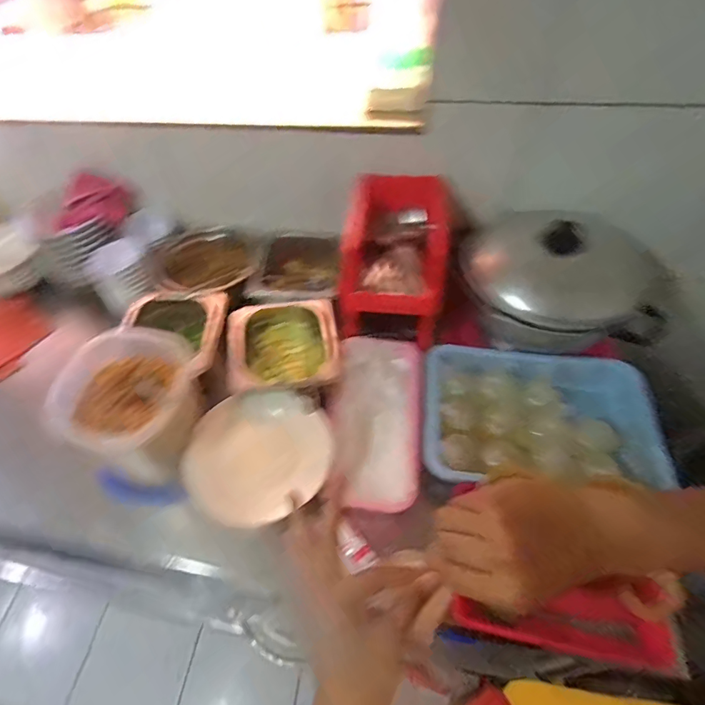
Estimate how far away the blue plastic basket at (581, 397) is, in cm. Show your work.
Opposite edges: (421, 426), (663, 431)
Actual size ≈ 33.7 cm
Size in the image = √((663 - 421)² + (431 - 426)²) = 242 px
Focal length ≈ 460 px
Distance = focal length · actual size / size in the image = 460 · 33.7 / 242 = 64.1 cm
